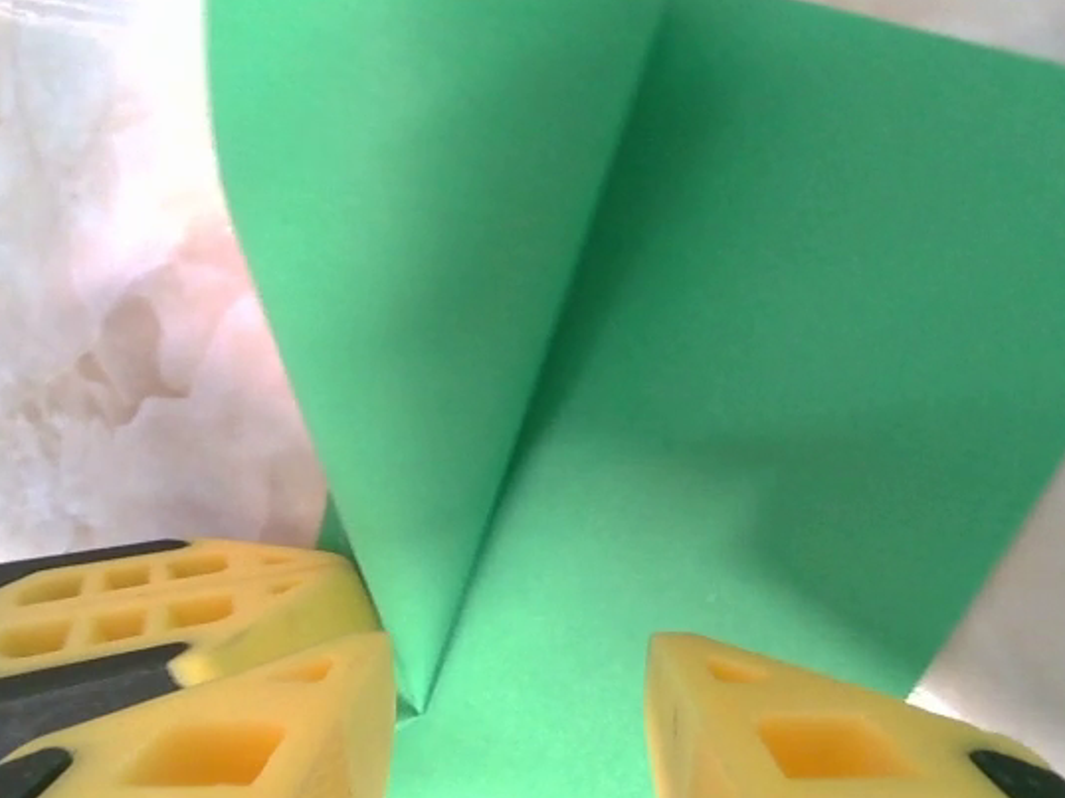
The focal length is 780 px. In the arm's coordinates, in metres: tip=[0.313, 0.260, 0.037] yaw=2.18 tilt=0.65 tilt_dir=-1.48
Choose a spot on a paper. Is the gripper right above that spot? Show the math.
Paper: pixel (814, 347)
Going straight down, the gripper lands at: (630, 582)
Gap right in the image ≈ 0.025 m
Gap up in the image ≈ 0.037 m
Image right, in the arm's axes = (cos(yaw), sin(yaw)) = (cos(2.18), sin(2.18)) = (-0.572, 0.820)
Image up, in the arm's axes = (-sin(yaw), cos(yaw)) = (-0.820, -0.572)
Move = gap right × image right + gap up × image up = 0.025 × (-0.572, 0.820) + 0.037 × (-0.820, -0.572) = (-0.045, -0.001) m
Goal = tip + move = (0.313, 0.260) + (-0.045, -0.001) = (0.268, 0.259) m
Distance to move = √((-0.045)² + (-0.001)²) = 0.045 m
Lined up (within 0.02 m)? 0.045 ≥ 0.02, so no
